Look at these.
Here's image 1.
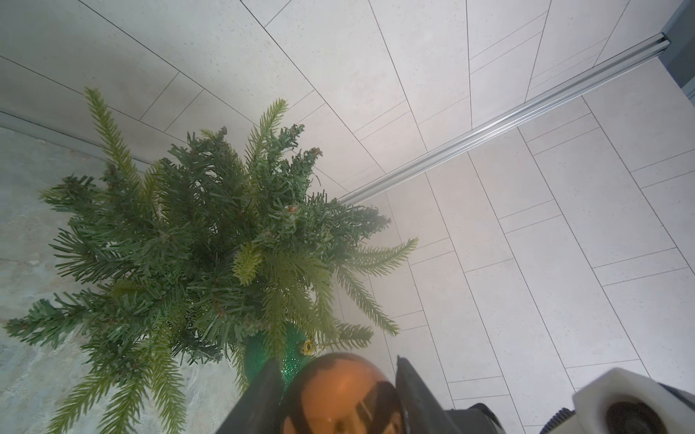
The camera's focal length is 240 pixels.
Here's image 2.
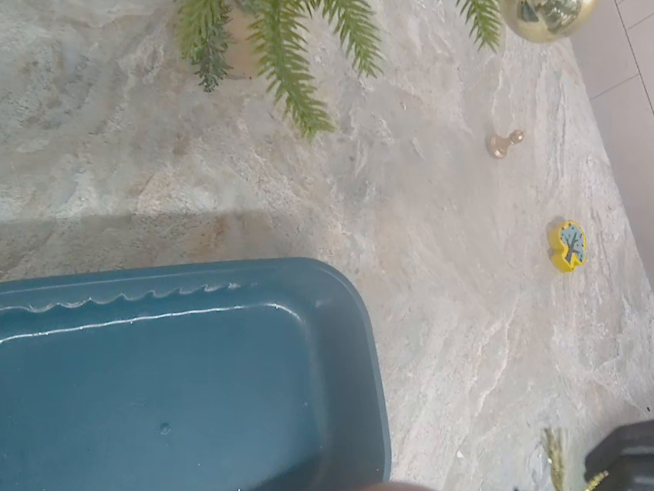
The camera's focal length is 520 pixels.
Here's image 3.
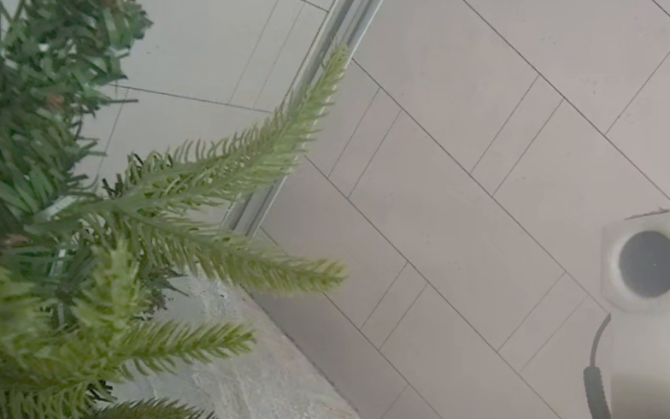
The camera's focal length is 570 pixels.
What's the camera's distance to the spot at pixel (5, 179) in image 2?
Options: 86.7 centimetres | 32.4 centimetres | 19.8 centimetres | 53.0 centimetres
32.4 centimetres
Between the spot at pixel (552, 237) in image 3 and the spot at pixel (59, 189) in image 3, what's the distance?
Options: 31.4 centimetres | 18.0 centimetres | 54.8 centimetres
54.8 centimetres
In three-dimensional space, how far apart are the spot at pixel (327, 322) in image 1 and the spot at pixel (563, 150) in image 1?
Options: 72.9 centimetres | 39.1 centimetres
72.9 centimetres
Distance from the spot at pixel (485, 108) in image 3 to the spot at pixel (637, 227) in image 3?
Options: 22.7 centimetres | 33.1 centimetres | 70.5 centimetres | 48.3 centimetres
48.3 centimetres
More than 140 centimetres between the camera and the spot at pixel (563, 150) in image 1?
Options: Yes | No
No
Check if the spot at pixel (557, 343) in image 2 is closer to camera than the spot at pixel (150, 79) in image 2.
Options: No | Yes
No
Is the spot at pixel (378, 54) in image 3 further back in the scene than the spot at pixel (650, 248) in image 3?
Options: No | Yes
Yes
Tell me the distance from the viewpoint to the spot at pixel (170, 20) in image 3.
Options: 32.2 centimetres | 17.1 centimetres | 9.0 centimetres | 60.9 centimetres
60.9 centimetres
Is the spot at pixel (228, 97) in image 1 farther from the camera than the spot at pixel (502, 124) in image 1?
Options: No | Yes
No
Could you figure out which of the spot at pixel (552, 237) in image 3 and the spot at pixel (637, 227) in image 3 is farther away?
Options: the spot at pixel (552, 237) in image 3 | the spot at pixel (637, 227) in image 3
the spot at pixel (552, 237) in image 3
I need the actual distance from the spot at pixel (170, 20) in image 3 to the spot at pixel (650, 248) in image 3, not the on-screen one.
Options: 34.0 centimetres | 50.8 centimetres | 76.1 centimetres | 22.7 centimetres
50.8 centimetres
